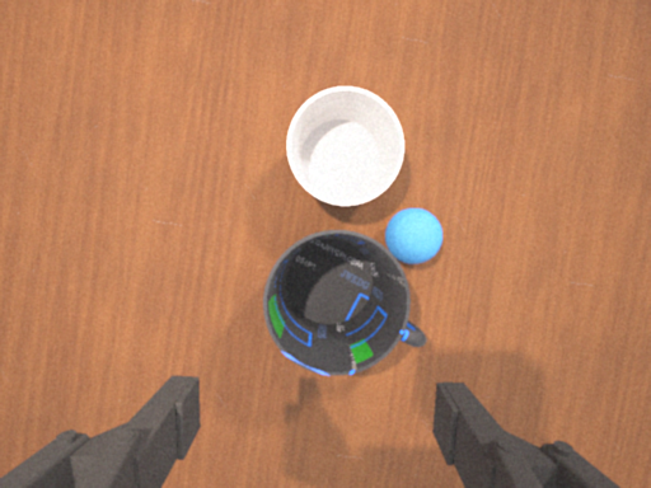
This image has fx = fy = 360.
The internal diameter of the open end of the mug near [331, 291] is 0.084 meters.
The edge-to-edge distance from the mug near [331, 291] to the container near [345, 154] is 0.018 meters.
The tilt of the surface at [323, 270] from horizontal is 0°.
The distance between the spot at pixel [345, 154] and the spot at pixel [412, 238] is 0.088 meters.
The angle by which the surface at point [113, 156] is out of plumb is 90°.
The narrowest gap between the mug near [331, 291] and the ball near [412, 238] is 0.012 meters.
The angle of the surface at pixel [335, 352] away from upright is 4°.
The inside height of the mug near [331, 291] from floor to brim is 0.081 meters.
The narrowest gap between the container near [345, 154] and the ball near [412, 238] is 0.025 meters.
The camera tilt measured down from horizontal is 86°.
